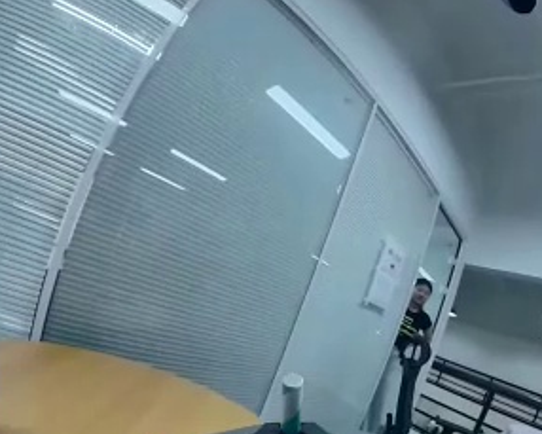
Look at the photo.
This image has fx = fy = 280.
From where the picture was taken, pixel [122, 268] is about 92 centimetres away.
Between pixel [417, 325] and pixel [93, 287], the nearer to the camera turns out to be pixel [93, 287].
In camera coordinates, pixel [389, 194] has a depth of 182 centimetres.
The depth at pixel [391, 188] is 183 centimetres.
